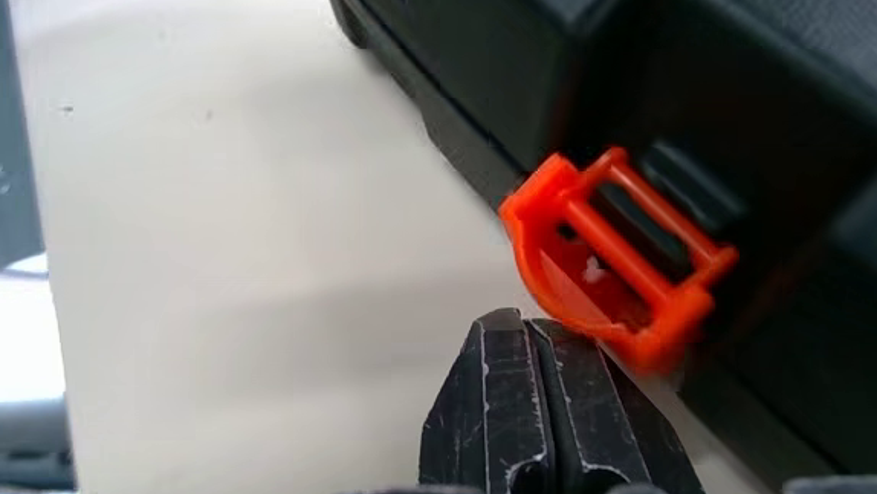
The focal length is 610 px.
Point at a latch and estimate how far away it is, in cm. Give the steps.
Position in the image: (621, 257)
Opposite edges: (558, 321), (665, 199)
Size in the image = sqrt((665 - 558)^2 + (321 - 199)^2) = 162 px
Actual size: about 2.0 cm
Distance = focal length * actual size / size in the image = 610 * 2.0 / 162 = 7.5 cm
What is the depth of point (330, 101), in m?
0.142
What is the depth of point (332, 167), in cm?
13.3
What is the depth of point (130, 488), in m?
0.102
